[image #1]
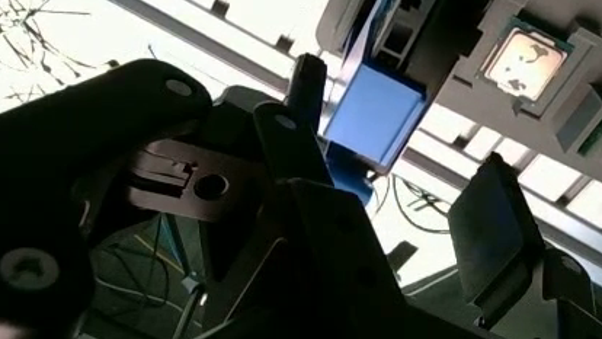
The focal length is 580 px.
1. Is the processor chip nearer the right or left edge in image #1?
right
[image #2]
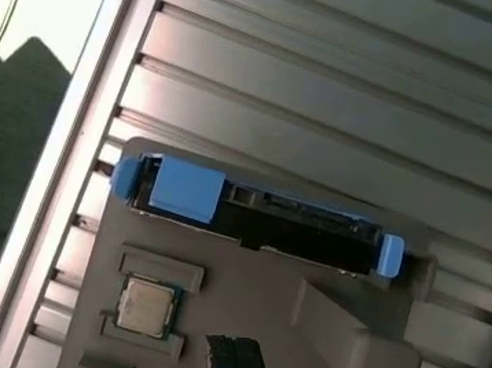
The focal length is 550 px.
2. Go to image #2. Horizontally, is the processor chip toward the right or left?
left
